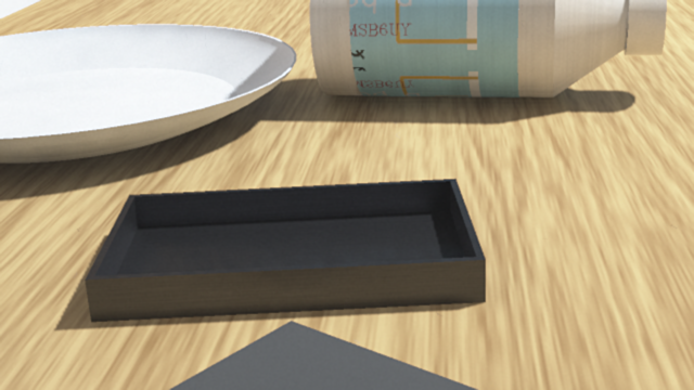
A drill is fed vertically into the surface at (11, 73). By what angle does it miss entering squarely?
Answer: 24°
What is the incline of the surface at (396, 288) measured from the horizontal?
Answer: 90°
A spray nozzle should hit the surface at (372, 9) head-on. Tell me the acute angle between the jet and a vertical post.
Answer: 73°
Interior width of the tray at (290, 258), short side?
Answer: 5 centimetres
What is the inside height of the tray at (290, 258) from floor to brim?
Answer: 1 centimetre
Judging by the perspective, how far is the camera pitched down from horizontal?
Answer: 21°
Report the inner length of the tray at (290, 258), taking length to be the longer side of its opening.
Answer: 9 centimetres
